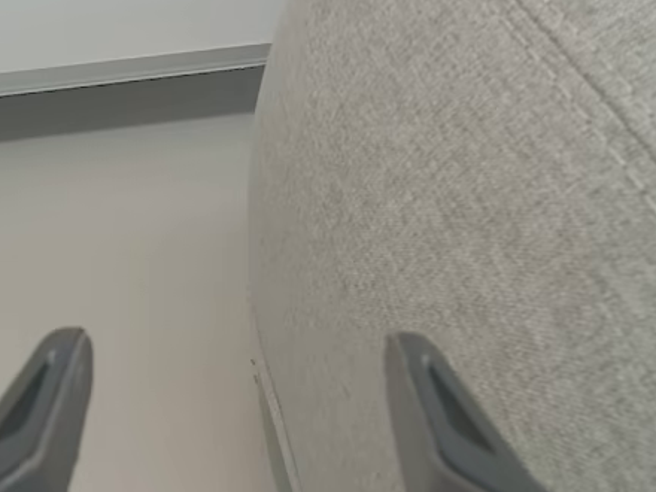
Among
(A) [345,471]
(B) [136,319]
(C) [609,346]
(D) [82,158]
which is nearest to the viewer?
(C) [609,346]

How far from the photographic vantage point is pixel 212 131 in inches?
23.02

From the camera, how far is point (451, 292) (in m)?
0.154

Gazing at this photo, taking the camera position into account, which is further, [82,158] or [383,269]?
[82,158]

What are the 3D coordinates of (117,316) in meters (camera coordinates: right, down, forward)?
(-0.136, 0.046, 0.458)

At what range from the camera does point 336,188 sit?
0.200 metres

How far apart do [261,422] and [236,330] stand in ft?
0.222

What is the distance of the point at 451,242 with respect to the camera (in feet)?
0.516

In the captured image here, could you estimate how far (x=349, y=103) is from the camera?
200 mm

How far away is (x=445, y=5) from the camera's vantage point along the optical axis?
180 mm

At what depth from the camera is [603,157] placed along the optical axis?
138 mm

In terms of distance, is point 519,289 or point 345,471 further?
point 345,471

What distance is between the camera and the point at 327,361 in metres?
0.204

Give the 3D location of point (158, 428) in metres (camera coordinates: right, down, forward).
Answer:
(-0.097, 0.107, 0.409)

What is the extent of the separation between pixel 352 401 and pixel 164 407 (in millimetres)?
259

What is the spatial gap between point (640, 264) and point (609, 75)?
39 millimetres

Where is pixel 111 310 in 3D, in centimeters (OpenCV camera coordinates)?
(-14.1, 4.2, 46.1)

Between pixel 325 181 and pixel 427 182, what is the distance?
0.046 metres

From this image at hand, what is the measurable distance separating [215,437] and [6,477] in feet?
1.127

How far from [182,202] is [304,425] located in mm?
329

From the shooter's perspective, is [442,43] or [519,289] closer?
[519,289]

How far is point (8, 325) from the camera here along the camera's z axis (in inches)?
17.47

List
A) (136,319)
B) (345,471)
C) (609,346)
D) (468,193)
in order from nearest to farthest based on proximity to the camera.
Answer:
1. (609,346)
2. (468,193)
3. (345,471)
4. (136,319)
